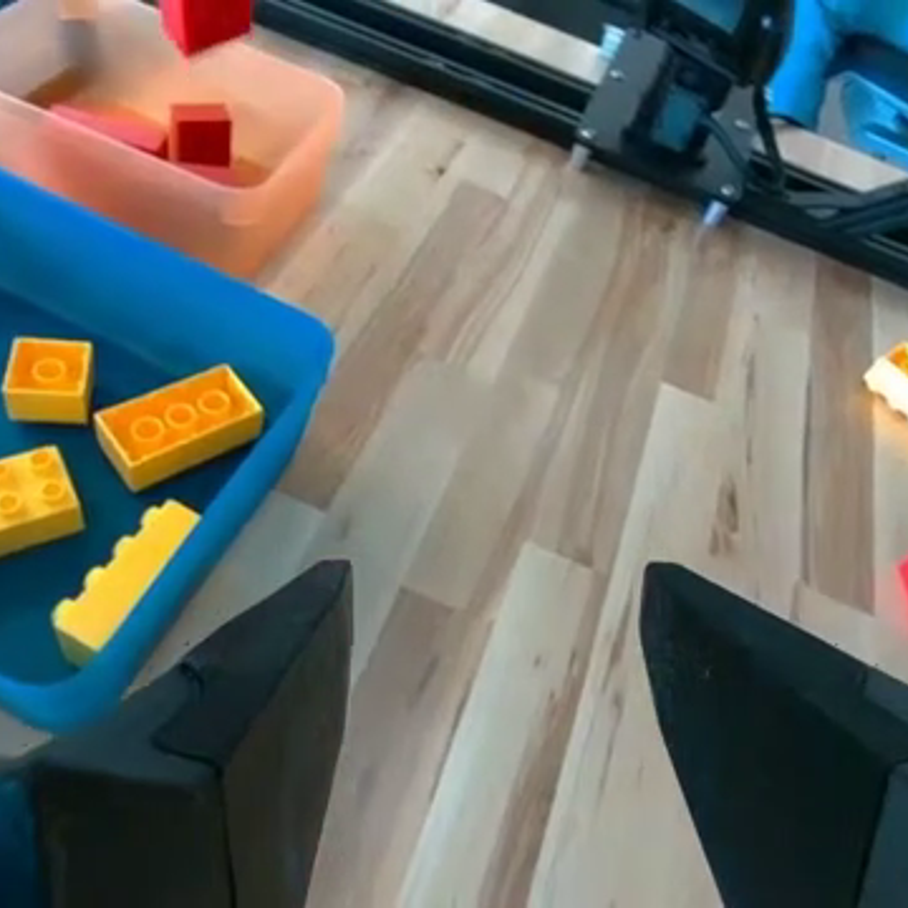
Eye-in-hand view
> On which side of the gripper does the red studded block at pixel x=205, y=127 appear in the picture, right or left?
left
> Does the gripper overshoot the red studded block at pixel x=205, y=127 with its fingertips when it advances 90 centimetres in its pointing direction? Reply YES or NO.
YES
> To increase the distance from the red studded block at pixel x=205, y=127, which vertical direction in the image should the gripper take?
down
